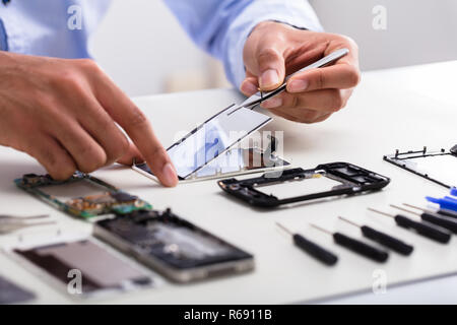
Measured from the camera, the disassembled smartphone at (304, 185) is 61.6cm away.
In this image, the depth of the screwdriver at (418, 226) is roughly 54.9cm.
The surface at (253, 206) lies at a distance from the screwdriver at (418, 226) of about 9.6cm.
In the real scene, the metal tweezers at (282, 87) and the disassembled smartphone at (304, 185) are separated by 12.1cm, point to point.
